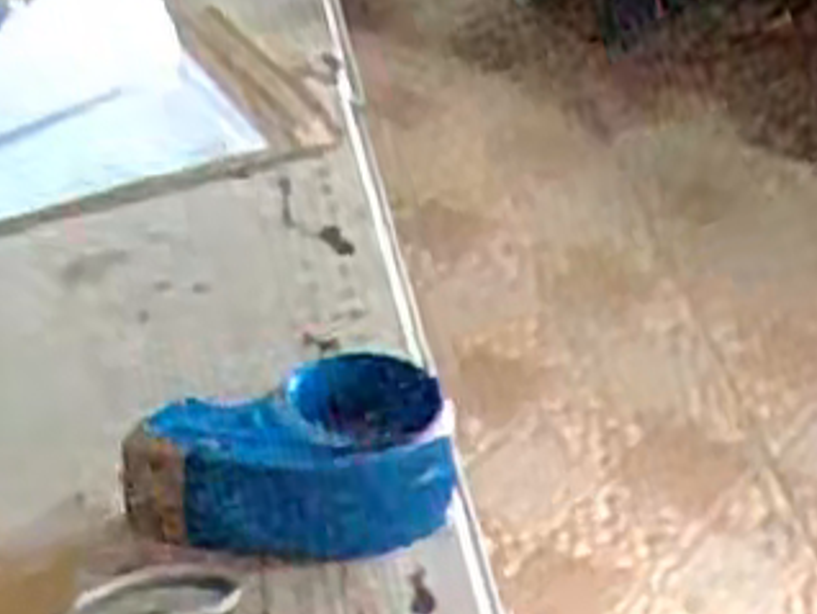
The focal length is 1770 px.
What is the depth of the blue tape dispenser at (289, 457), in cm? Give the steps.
Edge pixels: (120, 478), (454, 442)
Physical size ≈ 16.5 cm
Size in pixels = √((454 − 120)² + (478 − 442)²) = 336 px
Distance = focal length × physical size ÷ size in pixels = 1770 × 16.5 ÷ 336 = 86.9 cm
